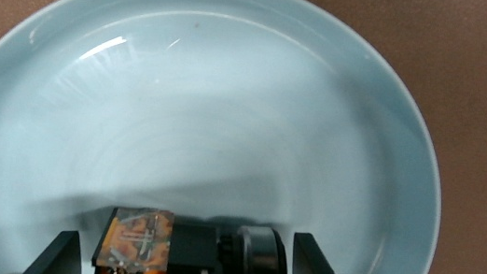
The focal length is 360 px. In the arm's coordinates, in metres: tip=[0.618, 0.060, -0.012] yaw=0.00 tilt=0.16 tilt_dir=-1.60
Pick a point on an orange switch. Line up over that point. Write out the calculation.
Orange switch: at (178, 266)
Going straight down, the gripper lands at: (186, 252)
Error right in the image ≈ 0.001 m
Error up in the image ≈ 0.023 m, after correcting for the viewing angle (in raw pixels, the point is below the landing spot)
Image right, in the arm's axes = (cos(yaw), sin(yaw)) = (cos(0.00), sin(0.00)) = (1.000, 0.000)
Image up, in the arm's axes = (-sin(yaw), cos(yaw)) = (0.000, 1.000)
Move = error right × image right + error up × image up = 0.001 × (1.000, 0.000) + 0.023 × (0.000, 1.000) = (0.001, 0.023) m
New position = tip + move = (0.618, 0.060) + (0.001, 0.023) = (0.619, 0.083) m
Distance to move = √(0.001² + 0.023²) = 0.023 m
Lined up before moving (within 0.02 m)? 0.023 ≥ 0.02, so no
